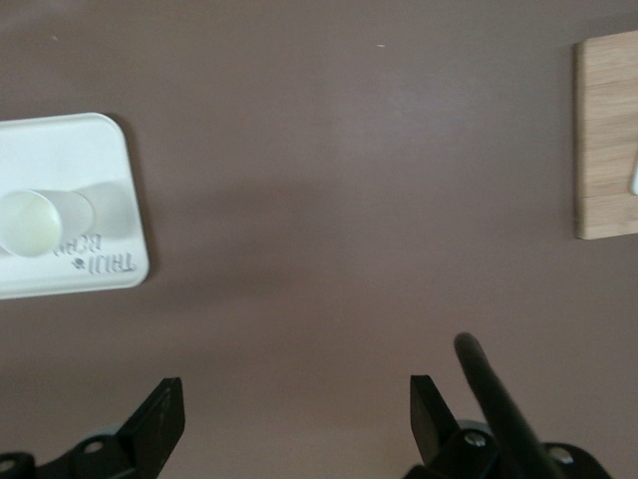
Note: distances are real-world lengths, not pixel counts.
dist pixel [564, 416] to pixel [610, 141]: 39.0 centimeters
measured distance pixel [377, 396] to pixel [196, 198]: 37.0 centimeters
shallower of pixel [564, 416] and pixel [610, 141]: pixel [610, 141]
dist pixel [279, 386] to pixel [298, 325]: 9.7 centimeters
